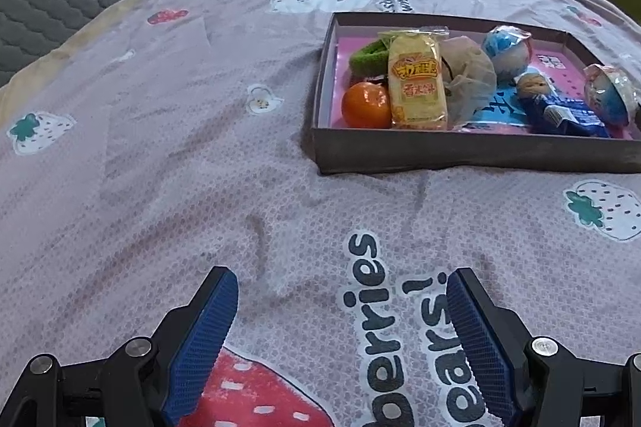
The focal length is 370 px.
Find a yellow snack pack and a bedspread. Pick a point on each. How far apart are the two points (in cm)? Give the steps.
Yellow snack pack: at (413, 83), depth ≈ 25.5 cm
Bedspread: at (172, 154), depth ≈ 24.7 cm
Offset across the image ≈ 18.2 cm
Depth offset = 25.5 - 24.7 = 0.8 cm
Straight-line distance = sqrt(offset across the image^2 + depth offset^2) = sqrt(18.2^2 + 0.8^2) = 18.2 cm
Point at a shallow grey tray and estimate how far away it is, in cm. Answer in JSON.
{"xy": [488, 154], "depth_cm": 24.0}
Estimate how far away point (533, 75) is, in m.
0.296
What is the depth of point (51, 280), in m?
0.162
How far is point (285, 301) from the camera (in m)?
0.173
